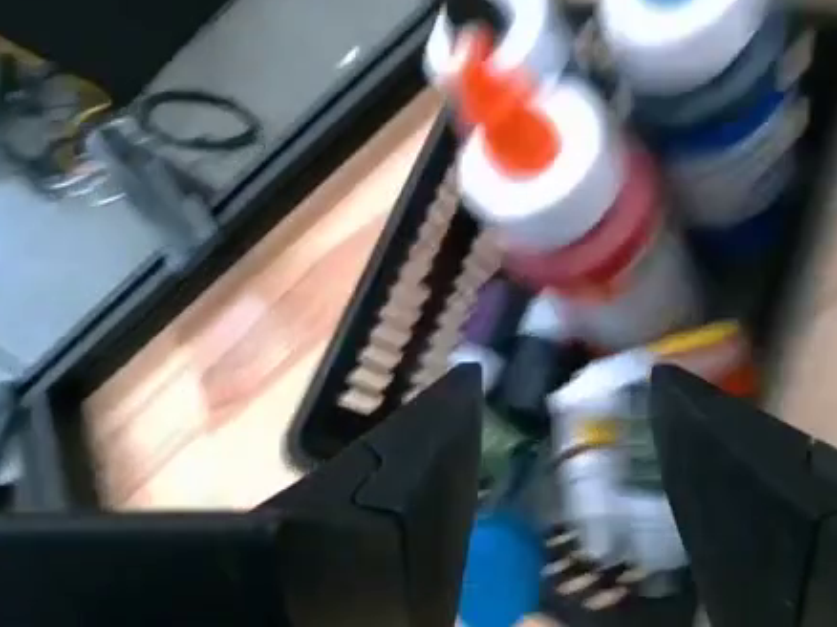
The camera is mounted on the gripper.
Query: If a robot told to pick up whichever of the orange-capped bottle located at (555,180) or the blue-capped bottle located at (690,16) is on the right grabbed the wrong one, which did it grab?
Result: The orange-capped bottle
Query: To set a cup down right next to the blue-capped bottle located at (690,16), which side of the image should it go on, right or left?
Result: Right
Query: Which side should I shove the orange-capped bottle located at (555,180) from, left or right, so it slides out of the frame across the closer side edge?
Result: Left
